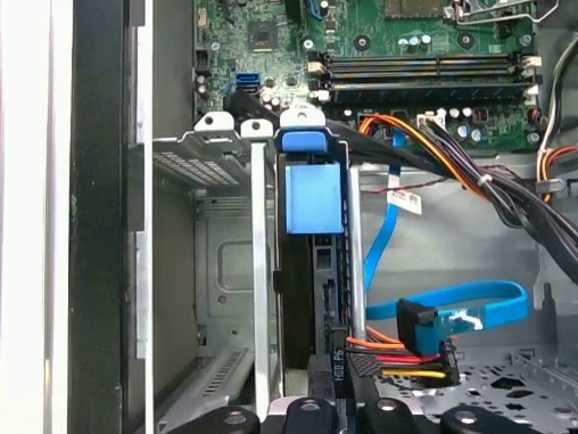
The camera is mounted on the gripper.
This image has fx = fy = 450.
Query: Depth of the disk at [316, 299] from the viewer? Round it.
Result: 17 centimeters
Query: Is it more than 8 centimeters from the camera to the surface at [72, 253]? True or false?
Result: true
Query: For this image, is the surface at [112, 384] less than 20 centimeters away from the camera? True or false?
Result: true
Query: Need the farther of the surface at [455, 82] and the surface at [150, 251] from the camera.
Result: the surface at [455, 82]
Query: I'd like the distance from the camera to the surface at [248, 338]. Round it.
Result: 32 centimeters
